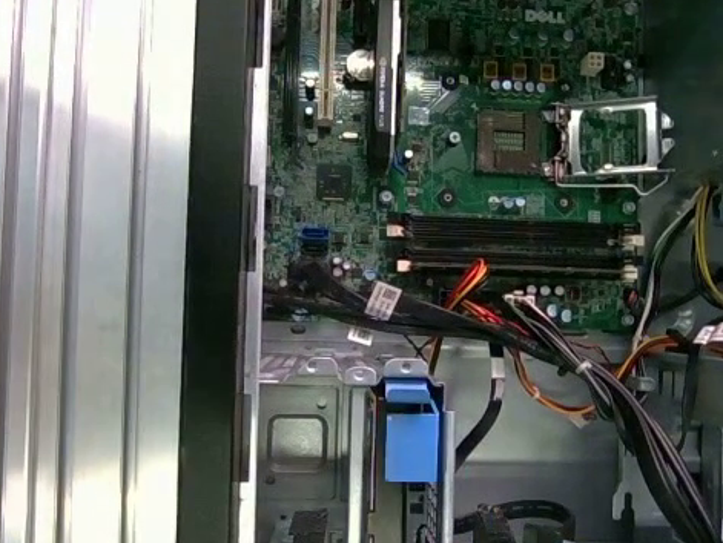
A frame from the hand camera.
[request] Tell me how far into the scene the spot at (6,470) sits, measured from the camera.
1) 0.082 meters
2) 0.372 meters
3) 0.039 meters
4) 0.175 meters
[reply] 2) 0.372 meters
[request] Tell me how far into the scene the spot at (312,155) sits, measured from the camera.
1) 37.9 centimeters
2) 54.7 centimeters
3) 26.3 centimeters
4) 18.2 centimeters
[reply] 1) 37.9 centimeters
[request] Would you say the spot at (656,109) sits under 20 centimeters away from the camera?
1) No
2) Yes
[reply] 1) No
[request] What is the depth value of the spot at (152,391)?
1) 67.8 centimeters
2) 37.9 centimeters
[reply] 2) 37.9 centimeters
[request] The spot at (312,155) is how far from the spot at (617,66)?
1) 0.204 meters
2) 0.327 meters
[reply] 1) 0.204 meters
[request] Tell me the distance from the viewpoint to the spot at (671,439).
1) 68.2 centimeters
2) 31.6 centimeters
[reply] 2) 31.6 centimeters
